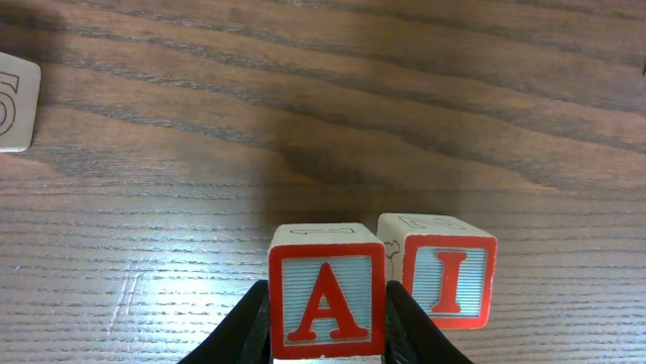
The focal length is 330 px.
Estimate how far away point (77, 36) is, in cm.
10.8
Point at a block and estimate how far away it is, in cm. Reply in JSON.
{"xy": [326, 256], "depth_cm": 8.0}
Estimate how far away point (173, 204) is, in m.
0.117
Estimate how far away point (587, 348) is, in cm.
14.3
